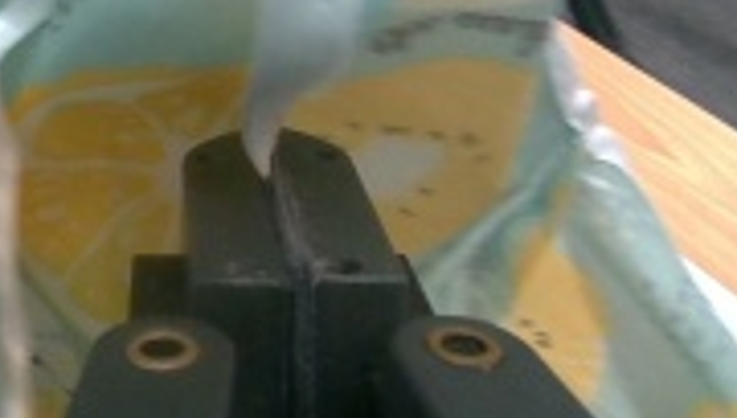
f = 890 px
Which is closest to the camera between point [63, 174] and point [677, 215]?
A: point [63, 174] B: point [677, 215]
A
distance from camera to point [292, 268]?
A: 8.3 centimeters B: 2.6 centimeters C: 4.6 centimeters D: 14.8 centimeters
A
Need the farther of point [141, 395] and point [624, 79] from the camera.
A: point [141, 395] B: point [624, 79]
B
Let me know the depth of point [411, 342].
A: 15.5 centimeters B: 7.5 centimeters
B
Is point [374, 358] out past 20 centimeters from the camera?
A: Yes B: No
B
